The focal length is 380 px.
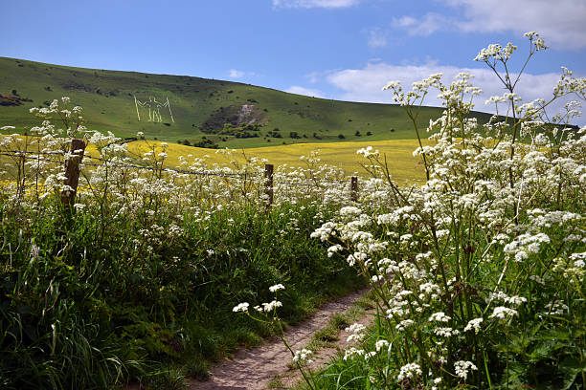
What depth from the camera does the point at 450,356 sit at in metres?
2.96

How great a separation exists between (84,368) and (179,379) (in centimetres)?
103

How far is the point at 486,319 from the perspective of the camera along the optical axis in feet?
9.94

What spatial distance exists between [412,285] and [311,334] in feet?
10.7

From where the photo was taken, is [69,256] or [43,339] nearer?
[43,339]

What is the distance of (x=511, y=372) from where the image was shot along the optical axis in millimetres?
2695

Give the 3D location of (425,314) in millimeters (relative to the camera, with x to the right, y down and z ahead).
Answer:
(1140, 1025, 3254)

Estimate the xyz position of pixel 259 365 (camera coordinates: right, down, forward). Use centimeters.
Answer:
(-45, 228, 505)

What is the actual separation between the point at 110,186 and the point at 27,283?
2133mm

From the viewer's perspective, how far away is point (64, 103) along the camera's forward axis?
653cm

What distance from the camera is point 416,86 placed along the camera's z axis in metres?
3.82

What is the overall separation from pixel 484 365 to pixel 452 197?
4.28 feet

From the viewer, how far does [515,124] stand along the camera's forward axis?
375 cm

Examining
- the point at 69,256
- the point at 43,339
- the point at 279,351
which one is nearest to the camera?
the point at 43,339

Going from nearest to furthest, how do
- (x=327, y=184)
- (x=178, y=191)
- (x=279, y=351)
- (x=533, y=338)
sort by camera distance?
(x=533, y=338) < (x=279, y=351) < (x=178, y=191) < (x=327, y=184)

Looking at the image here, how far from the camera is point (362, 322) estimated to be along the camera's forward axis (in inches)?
252

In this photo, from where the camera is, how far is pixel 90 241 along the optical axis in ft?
15.8

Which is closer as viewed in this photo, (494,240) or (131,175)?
(494,240)

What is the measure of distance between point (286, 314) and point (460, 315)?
3875 millimetres

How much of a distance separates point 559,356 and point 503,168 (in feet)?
6.75

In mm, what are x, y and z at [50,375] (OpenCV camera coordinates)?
(-2226, 1655, 3471)

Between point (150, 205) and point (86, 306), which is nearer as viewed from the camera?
point (86, 306)

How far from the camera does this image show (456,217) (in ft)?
10.5
